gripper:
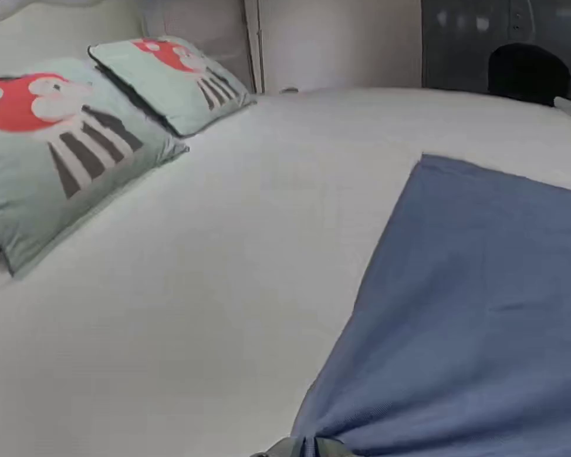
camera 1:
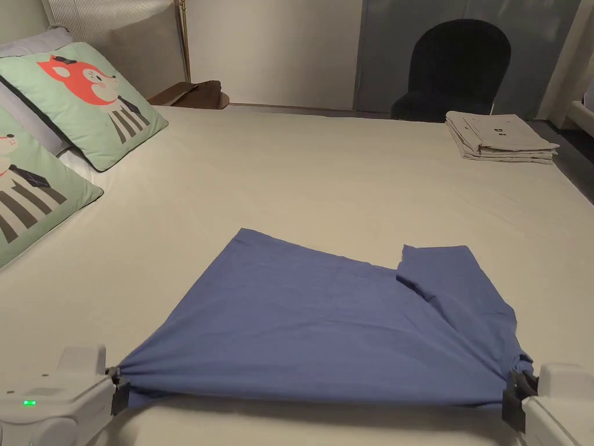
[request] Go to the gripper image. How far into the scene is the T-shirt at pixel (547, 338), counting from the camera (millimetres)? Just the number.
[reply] 163
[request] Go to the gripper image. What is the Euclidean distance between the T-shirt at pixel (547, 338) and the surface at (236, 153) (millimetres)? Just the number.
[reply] 537
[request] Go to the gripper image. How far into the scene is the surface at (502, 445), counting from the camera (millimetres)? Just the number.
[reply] 107
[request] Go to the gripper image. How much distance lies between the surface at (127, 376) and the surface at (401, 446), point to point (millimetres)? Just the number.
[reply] 185
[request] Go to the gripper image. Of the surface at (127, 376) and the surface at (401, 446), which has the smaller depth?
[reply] surface at (401, 446)
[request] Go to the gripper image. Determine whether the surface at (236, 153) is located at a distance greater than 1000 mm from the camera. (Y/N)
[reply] N.
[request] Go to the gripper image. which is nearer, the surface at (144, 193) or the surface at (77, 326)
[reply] surface at (77, 326)
